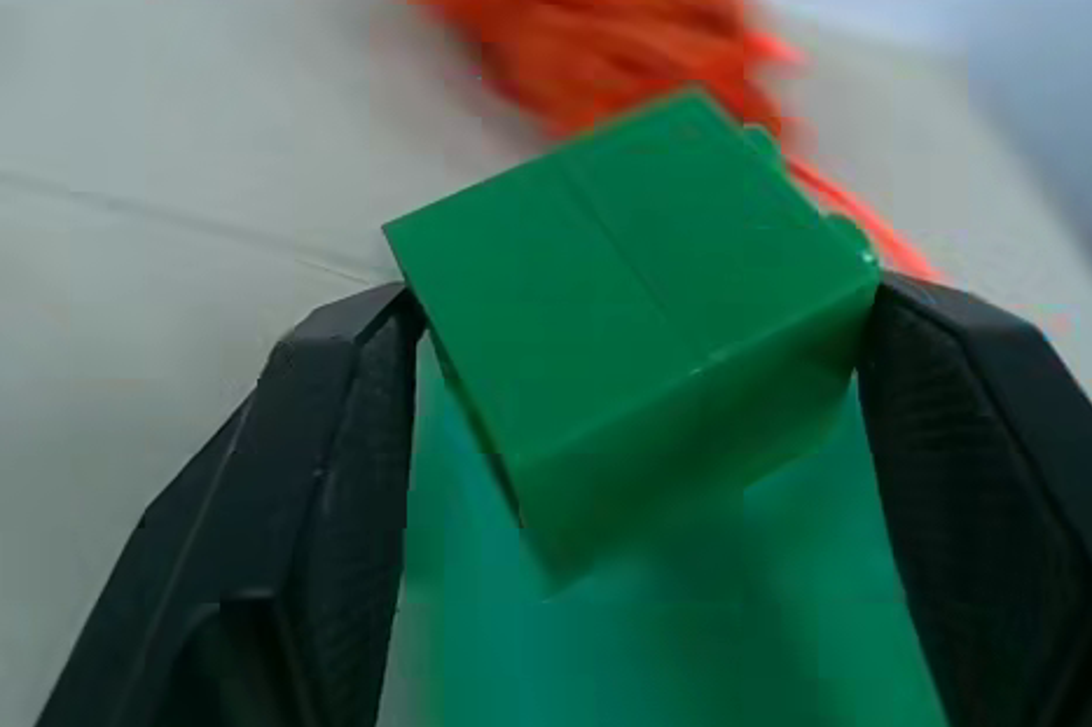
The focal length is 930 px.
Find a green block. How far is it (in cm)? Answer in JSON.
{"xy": [648, 312], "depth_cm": 8.9}
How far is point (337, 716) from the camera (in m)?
0.067
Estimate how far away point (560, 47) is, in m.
0.355
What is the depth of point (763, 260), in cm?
9.2
